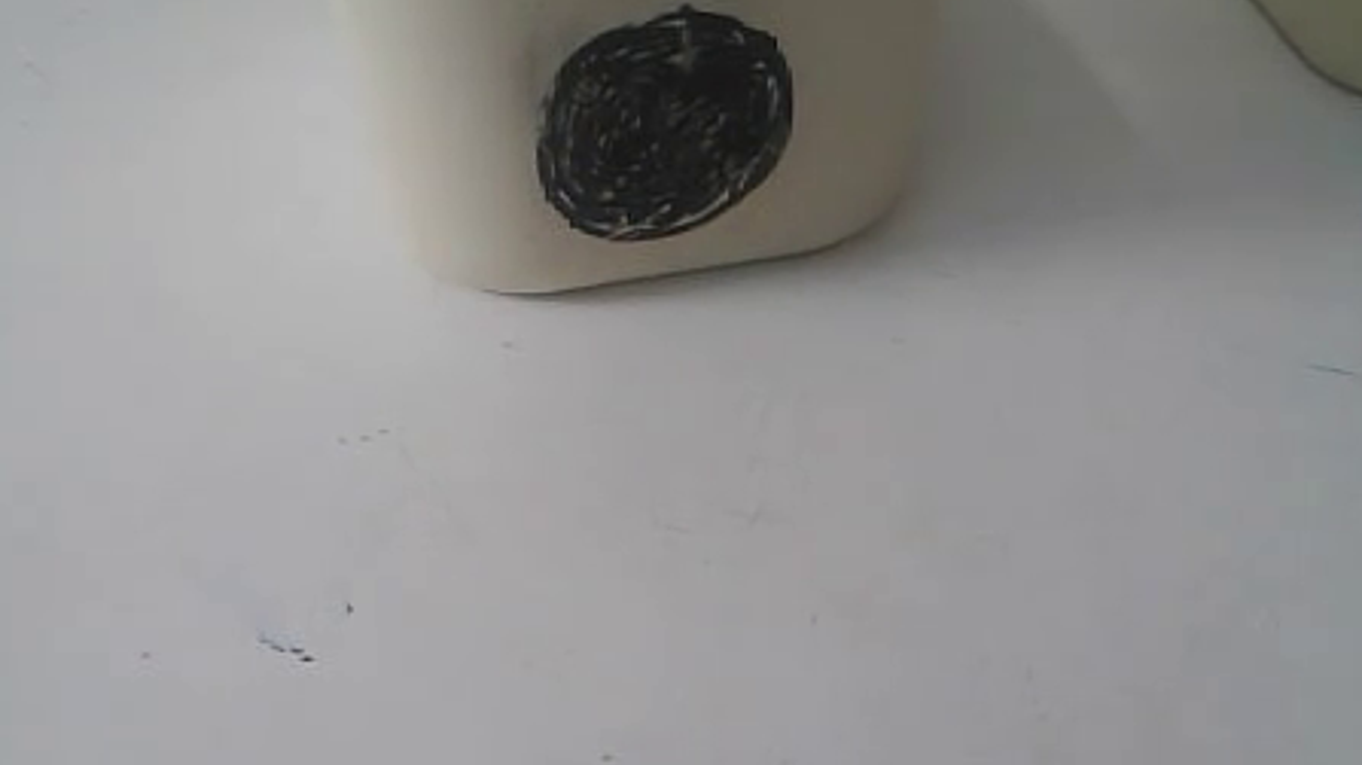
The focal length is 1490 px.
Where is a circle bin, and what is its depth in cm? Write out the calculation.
Location: (641, 62)
Opposite edges: (361, 70), (927, 70)
Apparent size = 927 - 361 = 566 px
Physical size ≈ 14.8 cm
Depth = focal length · physical size / apparent size = 1490 · 14.8 / 566 = 39.0 cm
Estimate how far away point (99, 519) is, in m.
0.35
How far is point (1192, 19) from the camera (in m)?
0.53
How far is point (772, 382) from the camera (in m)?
0.39
